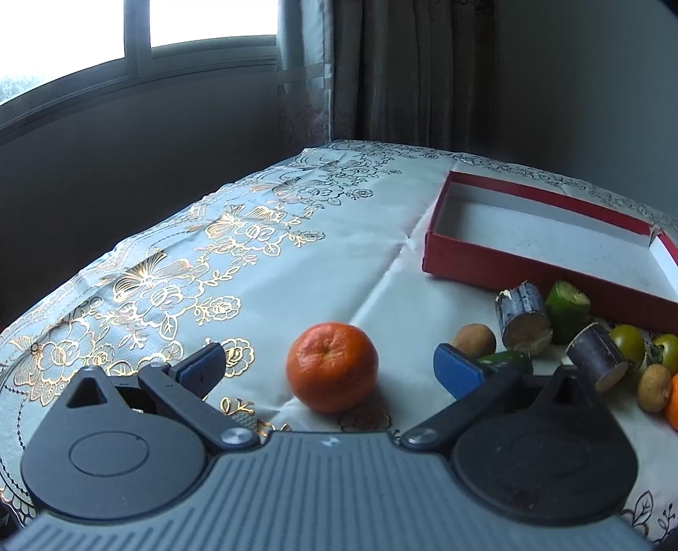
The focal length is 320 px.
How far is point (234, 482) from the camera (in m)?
0.046
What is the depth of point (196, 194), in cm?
75.9
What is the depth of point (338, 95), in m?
0.664
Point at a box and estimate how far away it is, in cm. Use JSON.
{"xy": [495, 234], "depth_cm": 28.7}
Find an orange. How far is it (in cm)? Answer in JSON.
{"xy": [333, 360], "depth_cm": 13.8}
